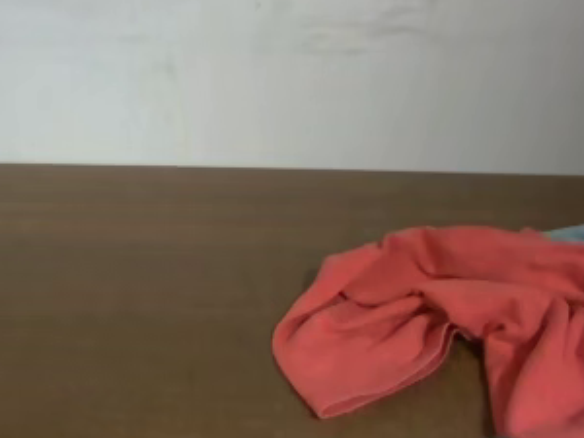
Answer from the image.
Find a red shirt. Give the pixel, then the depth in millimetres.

(507, 292), 397 mm

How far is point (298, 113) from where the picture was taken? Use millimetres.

Estimated at 611 mm.

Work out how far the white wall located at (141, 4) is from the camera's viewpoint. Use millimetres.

The camera is 556 mm from the white wall located at (141, 4).

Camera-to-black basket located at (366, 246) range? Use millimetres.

I can't spot any black basket.

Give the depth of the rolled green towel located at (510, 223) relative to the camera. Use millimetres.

I can't tell, because I don't see any rolled green towel.

